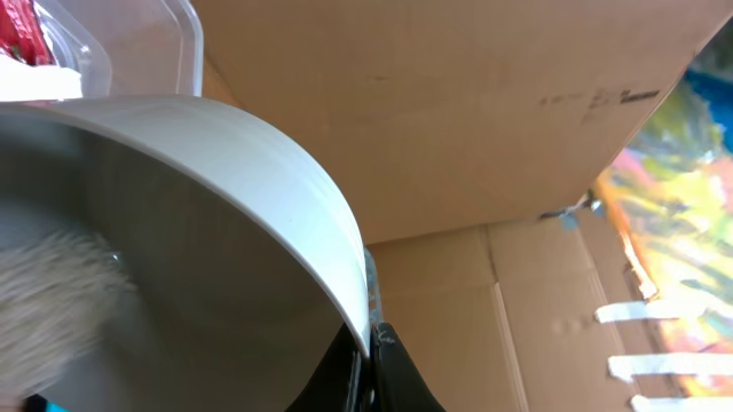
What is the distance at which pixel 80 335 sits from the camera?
11.5cm

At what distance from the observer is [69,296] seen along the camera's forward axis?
0.368 feet

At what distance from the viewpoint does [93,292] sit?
11.9cm

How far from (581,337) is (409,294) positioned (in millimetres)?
517

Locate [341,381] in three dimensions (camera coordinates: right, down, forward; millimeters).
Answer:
(-5, 30, 63)

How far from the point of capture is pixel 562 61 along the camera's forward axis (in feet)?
1.996

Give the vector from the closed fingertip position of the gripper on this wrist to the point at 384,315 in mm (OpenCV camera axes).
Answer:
(53, 323, 1126)

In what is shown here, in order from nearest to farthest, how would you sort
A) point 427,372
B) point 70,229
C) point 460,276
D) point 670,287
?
1. point 70,229
2. point 427,372
3. point 460,276
4. point 670,287

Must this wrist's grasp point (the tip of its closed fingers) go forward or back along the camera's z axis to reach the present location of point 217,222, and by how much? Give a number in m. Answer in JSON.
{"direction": "forward", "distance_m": 0.036}

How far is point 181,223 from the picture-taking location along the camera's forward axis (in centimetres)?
13.1

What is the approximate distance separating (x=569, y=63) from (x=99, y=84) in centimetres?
65.3

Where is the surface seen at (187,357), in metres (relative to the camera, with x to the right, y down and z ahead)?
(-0.065, 0.054, 0.132)

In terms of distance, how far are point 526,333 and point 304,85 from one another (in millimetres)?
961

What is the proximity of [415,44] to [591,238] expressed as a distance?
961 millimetres

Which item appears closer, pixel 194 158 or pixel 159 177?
pixel 194 158

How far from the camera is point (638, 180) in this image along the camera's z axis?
5.184 ft

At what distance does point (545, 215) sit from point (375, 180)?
2.206 feet

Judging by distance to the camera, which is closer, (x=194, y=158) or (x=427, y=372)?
(x=194, y=158)

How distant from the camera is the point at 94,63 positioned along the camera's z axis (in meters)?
0.307

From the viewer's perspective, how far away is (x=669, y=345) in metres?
1.028

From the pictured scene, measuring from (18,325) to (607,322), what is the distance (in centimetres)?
129.7

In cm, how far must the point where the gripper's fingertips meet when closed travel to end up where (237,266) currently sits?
6.4

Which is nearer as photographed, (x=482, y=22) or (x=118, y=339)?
(x=118, y=339)

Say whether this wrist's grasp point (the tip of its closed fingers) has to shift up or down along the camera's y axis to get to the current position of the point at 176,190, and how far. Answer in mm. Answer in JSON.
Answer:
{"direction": "up", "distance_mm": 39}

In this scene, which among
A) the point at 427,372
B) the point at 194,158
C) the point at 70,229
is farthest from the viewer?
the point at 427,372

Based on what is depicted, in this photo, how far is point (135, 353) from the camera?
0.126 metres

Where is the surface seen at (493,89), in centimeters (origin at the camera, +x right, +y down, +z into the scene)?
(22.0, -20.6, 65.7)
